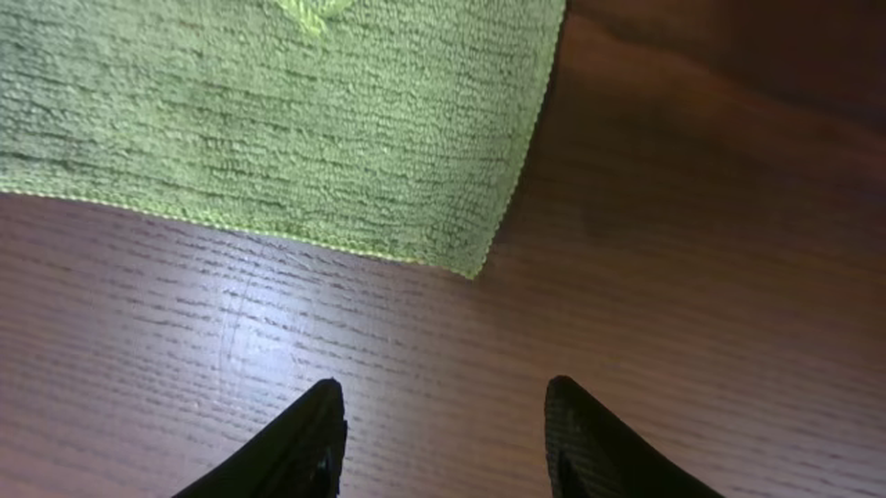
gripper advance to level with the cloth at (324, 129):
55 mm
gripper line to the cloth, vertical (wrist cam):
49 mm up
fingertip-to-cloth lateral offset:
32 mm left
